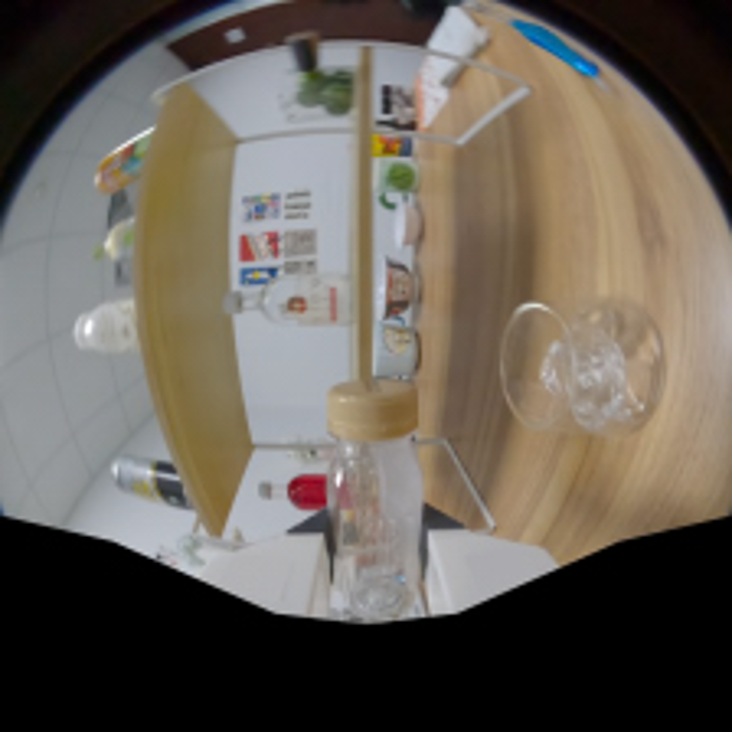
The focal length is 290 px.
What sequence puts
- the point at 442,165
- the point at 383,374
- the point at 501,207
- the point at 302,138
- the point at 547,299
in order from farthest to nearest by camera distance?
1. the point at 302,138
2. the point at 383,374
3. the point at 442,165
4. the point at 501,207
5. the point at 547,299

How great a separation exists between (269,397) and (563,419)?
2.251 m

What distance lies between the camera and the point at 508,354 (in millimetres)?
152

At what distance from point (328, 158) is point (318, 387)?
1.748 m

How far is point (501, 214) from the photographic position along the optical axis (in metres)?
0.251

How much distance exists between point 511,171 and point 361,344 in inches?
9.58

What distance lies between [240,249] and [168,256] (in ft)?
6.337

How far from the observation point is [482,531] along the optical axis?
270mm

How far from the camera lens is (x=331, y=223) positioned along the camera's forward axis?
5.903 feet

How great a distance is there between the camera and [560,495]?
0.175 m

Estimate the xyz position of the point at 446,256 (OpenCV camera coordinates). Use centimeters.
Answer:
(13.1, -18.3, 43.2)

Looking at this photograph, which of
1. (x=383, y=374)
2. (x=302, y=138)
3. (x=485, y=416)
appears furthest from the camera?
(x=302, y=138)

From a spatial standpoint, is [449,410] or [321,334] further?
[321,334]

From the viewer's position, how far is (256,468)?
1472mm

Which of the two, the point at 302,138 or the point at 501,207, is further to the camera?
the point at 302,138

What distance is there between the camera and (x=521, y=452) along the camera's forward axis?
0.794 feet

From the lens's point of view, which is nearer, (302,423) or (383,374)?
(383,374)

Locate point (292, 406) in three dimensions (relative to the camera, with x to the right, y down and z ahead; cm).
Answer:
(-59.0, 31.2, 222.4)

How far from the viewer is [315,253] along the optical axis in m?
1.859

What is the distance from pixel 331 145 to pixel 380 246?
2.923ft

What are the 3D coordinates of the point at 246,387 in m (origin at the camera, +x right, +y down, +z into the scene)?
(-0.954, 0.154, 2.145)

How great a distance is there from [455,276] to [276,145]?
80.99 inches

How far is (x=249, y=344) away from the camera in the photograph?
6.680 ft
